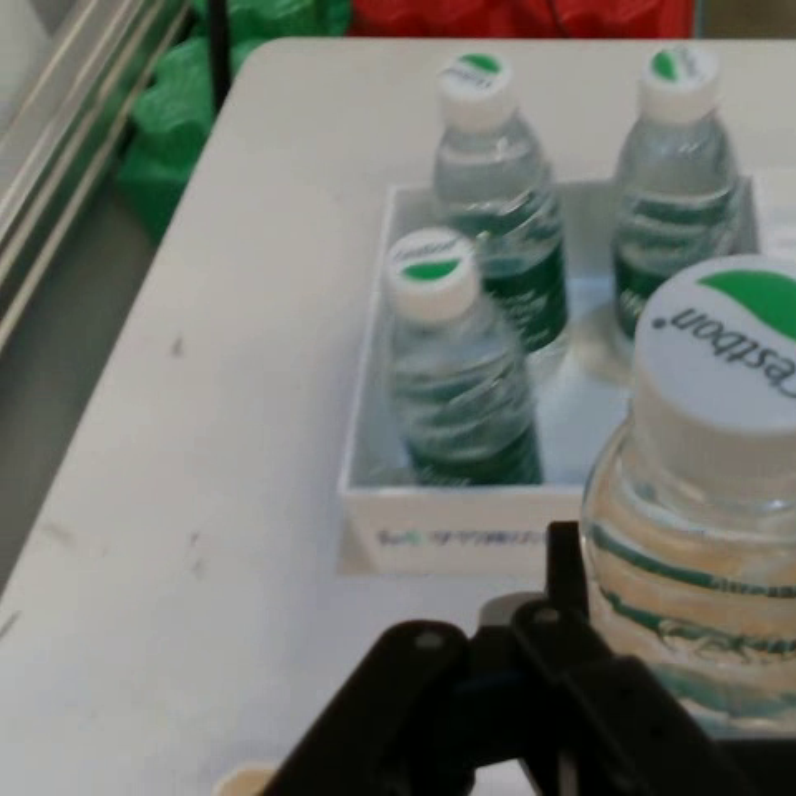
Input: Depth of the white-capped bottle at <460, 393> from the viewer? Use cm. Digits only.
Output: 38.7
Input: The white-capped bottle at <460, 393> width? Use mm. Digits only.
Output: 53
